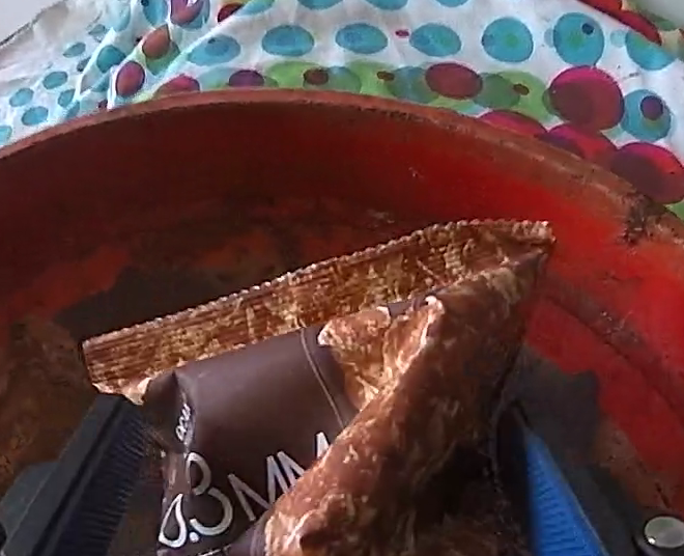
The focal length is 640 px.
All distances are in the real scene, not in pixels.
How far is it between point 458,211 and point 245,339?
3.48 inches

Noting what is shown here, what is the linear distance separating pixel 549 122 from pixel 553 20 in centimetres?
5.5

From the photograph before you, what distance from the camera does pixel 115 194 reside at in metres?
0.196

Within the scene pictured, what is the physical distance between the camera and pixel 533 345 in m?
0.185

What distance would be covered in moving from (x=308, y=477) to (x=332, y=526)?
1.1cm

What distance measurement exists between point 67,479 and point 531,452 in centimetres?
7.0

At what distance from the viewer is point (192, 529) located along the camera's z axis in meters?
0.114

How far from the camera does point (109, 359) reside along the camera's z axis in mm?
147

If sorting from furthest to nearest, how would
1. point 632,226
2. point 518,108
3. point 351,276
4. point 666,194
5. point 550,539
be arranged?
point 518,108
point 666,194
point 632,226
point 351,276
point 550,539

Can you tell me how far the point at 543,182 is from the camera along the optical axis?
7.09 inches

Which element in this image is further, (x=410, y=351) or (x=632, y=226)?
(x=632, y=226)

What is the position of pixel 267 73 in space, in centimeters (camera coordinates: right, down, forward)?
(-3.1, -8.7, 26.0)

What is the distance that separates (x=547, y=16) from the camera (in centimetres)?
26.0

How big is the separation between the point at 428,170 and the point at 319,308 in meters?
0.074

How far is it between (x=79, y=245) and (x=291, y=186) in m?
0.073

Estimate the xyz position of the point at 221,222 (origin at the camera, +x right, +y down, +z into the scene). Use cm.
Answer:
(-4.0, -1.8, 20.7)

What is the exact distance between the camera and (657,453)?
6.46 inches

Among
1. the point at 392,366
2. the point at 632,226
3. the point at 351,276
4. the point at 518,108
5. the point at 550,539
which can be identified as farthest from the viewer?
the point at 518,108

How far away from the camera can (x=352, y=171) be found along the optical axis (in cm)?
20.2

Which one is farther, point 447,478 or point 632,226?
point 632,226

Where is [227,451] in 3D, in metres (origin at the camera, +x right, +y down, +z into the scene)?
(-0.022, 0.034, 0.118)

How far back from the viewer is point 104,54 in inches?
15.86
